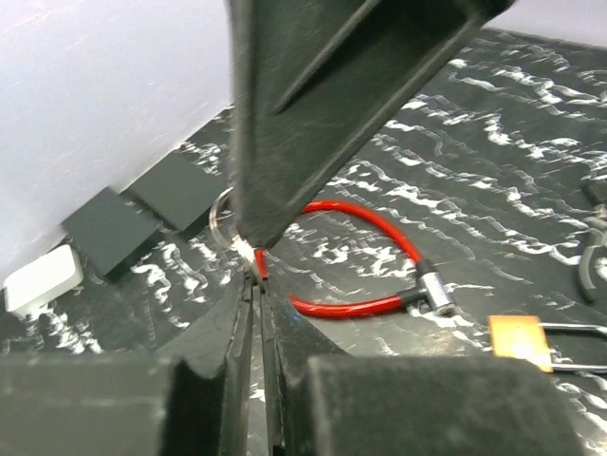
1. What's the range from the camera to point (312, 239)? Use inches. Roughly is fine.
That's 22 inches.
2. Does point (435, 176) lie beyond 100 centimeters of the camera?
no
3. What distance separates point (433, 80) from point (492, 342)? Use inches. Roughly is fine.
That's roughly 18 inches.
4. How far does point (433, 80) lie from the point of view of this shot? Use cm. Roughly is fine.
That's 70 centimeters.
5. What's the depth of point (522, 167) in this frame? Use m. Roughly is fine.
I'd estimate 0.56 meters.
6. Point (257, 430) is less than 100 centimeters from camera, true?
yes
